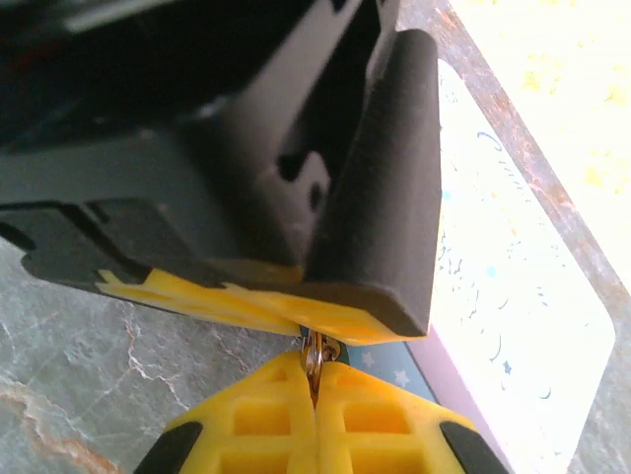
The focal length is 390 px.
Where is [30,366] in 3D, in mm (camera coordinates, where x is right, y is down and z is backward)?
(-92, 42, -122)

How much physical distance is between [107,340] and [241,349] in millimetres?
51

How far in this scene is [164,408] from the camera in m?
0.14

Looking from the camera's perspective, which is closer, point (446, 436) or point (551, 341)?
point (446, 436)

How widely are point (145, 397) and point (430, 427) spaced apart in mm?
112

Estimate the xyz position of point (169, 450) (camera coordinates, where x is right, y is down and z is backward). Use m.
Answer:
(-0.022, 0.032, -0.057)

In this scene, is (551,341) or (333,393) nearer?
(333,393)

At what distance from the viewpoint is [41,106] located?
0.096 ft

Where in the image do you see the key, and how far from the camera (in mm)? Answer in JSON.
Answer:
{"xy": [315, 353], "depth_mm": 88}

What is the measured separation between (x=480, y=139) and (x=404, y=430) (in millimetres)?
170

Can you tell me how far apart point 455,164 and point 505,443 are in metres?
0.11

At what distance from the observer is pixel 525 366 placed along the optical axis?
0.14 meters

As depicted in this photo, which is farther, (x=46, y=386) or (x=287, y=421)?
(x=46, y=386)

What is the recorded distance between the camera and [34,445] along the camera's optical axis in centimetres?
11.5

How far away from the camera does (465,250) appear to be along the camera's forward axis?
14.9 centimetres

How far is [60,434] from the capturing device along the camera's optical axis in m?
0.12

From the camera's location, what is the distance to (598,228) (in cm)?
47.1

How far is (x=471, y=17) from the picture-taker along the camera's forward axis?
0.52m
